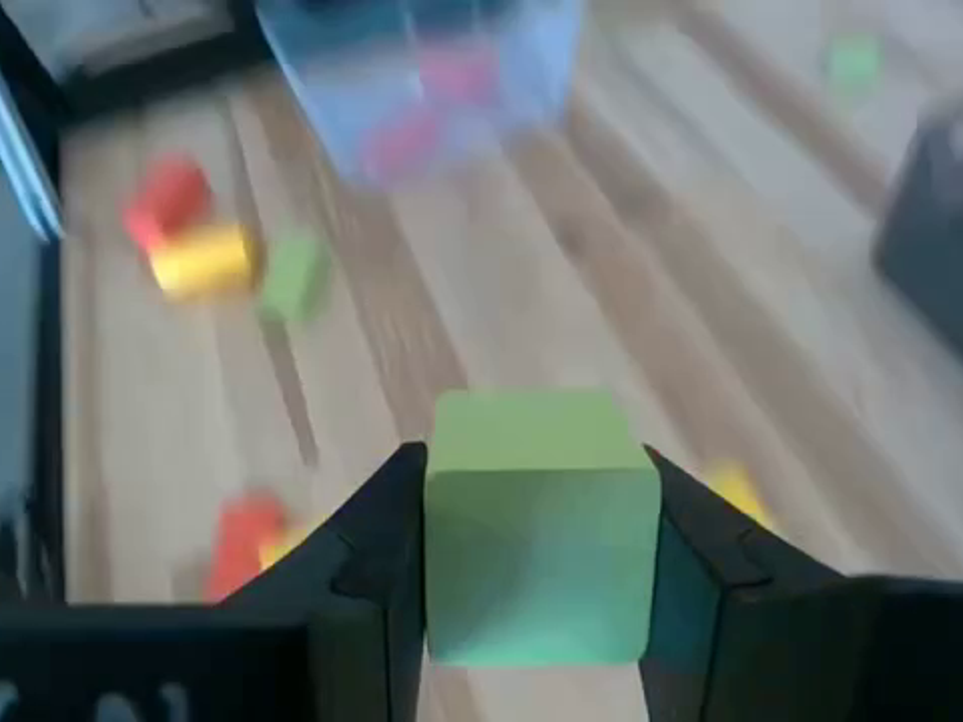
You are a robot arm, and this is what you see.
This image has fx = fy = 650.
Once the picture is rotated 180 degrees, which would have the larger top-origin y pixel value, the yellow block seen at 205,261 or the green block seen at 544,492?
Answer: The yellow block
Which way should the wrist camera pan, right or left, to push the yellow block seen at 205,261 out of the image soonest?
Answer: Right
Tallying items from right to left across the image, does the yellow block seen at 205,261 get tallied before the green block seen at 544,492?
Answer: No
